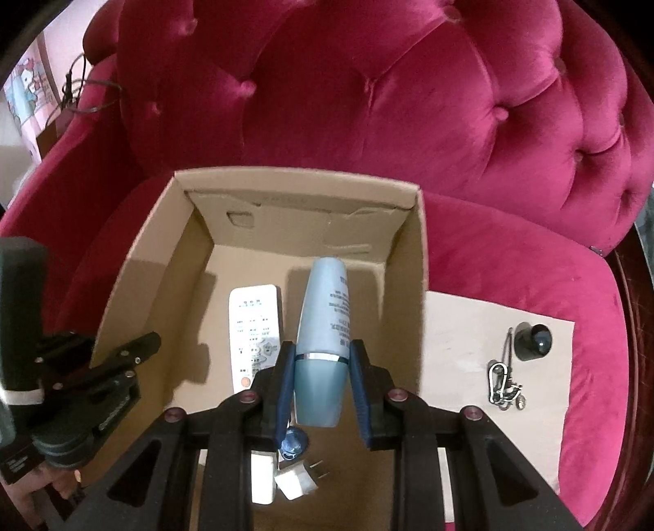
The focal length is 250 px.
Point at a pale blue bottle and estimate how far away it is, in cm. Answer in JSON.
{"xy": [327, 309], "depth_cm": 11.9}
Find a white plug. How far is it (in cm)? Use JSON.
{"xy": [296, 482], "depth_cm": 15.7}
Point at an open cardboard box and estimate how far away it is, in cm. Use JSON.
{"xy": [294, 177], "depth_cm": 17.8}
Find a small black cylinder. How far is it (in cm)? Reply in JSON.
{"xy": [532, 340], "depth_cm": 18.9}
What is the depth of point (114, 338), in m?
0.14
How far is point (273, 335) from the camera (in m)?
0.21
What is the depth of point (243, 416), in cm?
6.6
